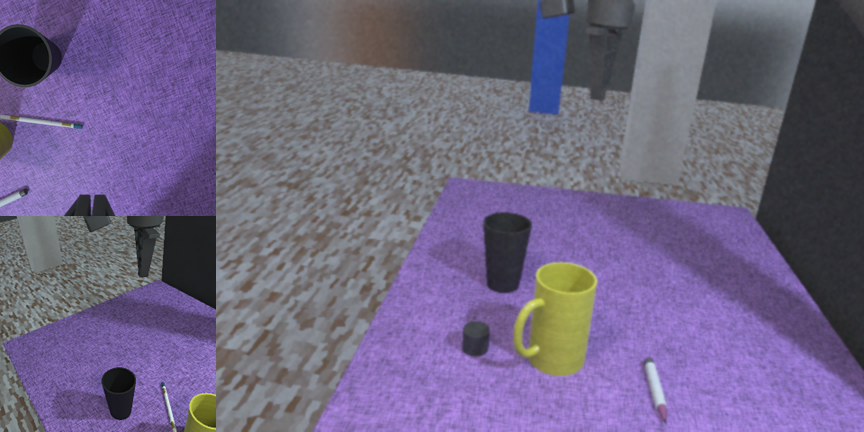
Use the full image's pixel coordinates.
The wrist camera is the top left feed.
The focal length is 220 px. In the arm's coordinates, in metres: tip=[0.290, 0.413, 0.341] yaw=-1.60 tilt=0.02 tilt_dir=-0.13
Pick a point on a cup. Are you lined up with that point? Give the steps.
Cup: at (24, 56)
Spot straight below the gripper: (106, 102)
Error right in the picture ≈ -0.118 m
Error up in the picture ≈ 0.076 m
Picture right, in the arm's axes = (cos(yaw), sin(yaw)) = (cos(-1.60), sin(-1.60)) = (-0.029, -1.000)
Picture up, in the arm's axes = (-sin(yaw), cos(yaw)) = (1.000, -0.029)
Move = error right × picture right + error up × picture up = -0.118 × (-0.029, -1.000) + 0.076 × (1.000, -0.029) = (0.079, 0.116) m
New position = tip + move = (0.290, 0.413) + (0.079, 0.116) = (0.369, 0.529) m
Length of the move = √(0.079² + 0.116²) = 0.140 m
Lined up (within 0.02 m)? 0.140 ≥ 0.02, so no
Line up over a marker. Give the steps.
Marker: at (6, 200)
Spot straight below the gripper: (106, 102)
Error right in the picture ≈ -0.188 m
Error up in the picture ≈ -0.185 m
Picture right, in the arm's axes = (cos(yaw), sin(yaw)) = (cos(-1.60), sin(-1.60)) = (-0.029, -1.000)
Picture up, in the arm's axes = (-sin(yaw), cos(yaw)) = (1.000, -0.029)
Move = error right × picture right + error up × picture up = -0.188 × (-0.029, -1.000) + (-0.185) × (1.000, -0.029) = (-0.180, 0.193) m
New position = tip + move = (0.290, 0.413) + (-0.180, 0.193) = (0.110, 0.606) m
Length of the move = √((-0.180)² + 0.193²) = 0.264 m
Lined up to begin with (within 0.02 m)? 0.264 ≥ 0.02, so no
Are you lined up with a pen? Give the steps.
Pen: at (40, 121)
Spot straight below the gripper: (106, 102)
Error right in the picture ≈ -0.112 m
Error up in the picture ≈ -0.031 m
Picture right, in the arm's axes = (cos(yaw), sin(yaw)) = (cos(-1.60), sin(-1.60)) = (-0.029, -1.000)
Picture up, in the arm's axes = (-sin(yaw), cos(yaw)) = (1.000, -0.029)
Move = error right × picture right + error up × picture up = -0.112 × (-0.029, -1.000) + (-0.031) × (1.000, -0.029) = (-0.028, 0.113) m
New position = tip + move = (0.290, 0.413) + (-0.028, 0.113) = (0.262, 0.526) m
Length of the move = √((-0.028)² + 0.113²) = 0.116 m
Lined up (within 0.02 m)? 0.116 ≥ 0.02, so no
